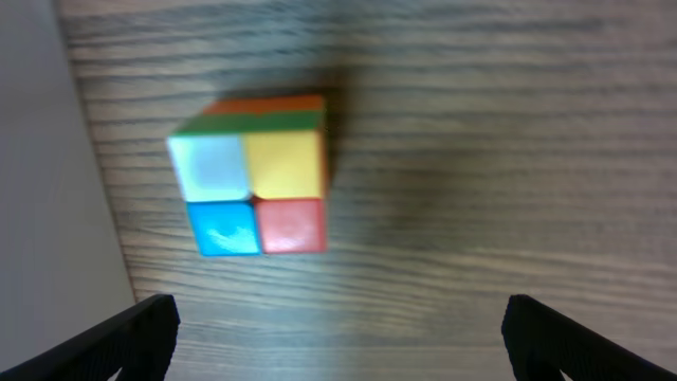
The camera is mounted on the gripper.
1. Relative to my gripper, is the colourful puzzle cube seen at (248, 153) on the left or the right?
left
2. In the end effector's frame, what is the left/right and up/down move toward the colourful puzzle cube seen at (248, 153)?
left by 0.029 meters, then up by 0.035 meters
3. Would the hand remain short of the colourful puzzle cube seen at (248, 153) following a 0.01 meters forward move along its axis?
yes
